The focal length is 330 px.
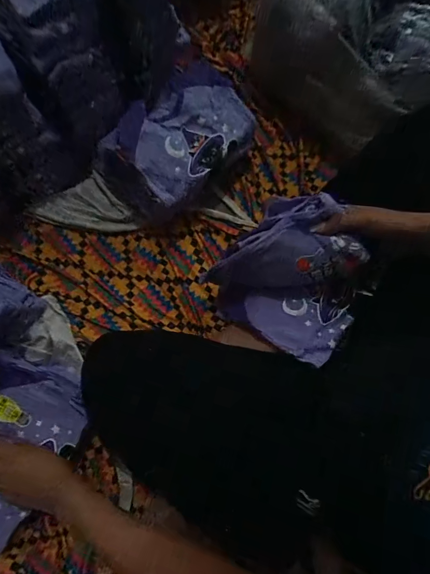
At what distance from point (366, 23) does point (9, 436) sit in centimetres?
77.5

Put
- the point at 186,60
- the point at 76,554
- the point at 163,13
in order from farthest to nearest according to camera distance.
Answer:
the point at 186,60 → the point at 163,13 → the point at 76,554

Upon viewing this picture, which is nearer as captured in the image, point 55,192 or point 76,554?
point 76,554

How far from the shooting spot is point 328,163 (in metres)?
0.63

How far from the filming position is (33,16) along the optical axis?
0.41 m

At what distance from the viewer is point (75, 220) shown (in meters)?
0.57

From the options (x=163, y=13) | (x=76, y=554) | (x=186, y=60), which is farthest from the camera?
(x=186, y=60)

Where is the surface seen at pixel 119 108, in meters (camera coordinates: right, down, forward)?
(-0.149, -0.273, 0.531)

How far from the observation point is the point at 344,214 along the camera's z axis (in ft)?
1.37

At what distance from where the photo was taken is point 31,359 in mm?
482

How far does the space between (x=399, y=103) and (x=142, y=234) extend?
1.475 feet

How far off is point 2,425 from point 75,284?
0.790ft

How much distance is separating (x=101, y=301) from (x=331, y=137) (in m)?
0.50

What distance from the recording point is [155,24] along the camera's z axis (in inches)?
19.84

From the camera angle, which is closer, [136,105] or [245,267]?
[245,267]

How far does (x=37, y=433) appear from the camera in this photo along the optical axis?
434mm

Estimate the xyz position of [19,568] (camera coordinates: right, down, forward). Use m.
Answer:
(-0.289, 0.416, 0.427)

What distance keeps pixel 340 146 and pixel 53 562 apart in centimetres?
82.1

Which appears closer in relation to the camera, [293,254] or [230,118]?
[293,254]

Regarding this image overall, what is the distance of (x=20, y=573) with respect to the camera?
42.5cm

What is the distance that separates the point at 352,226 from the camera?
42.5 centimetres

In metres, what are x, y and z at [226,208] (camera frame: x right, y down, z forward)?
(0.018, -0.137, 0.614)

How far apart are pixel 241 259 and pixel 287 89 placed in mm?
356
